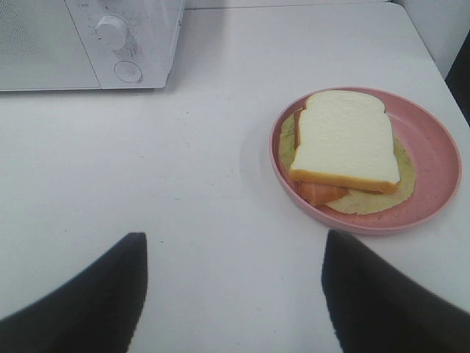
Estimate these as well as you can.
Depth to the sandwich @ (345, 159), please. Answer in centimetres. 38.1 cm
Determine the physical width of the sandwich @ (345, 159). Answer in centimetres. 12.3 cm
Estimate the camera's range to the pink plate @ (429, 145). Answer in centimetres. 44.0 cm
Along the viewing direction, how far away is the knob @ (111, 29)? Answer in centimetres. 43.5 cm
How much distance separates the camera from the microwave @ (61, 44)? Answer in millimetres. 470 mm
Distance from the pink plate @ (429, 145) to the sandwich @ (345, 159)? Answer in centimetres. 13.3 cm
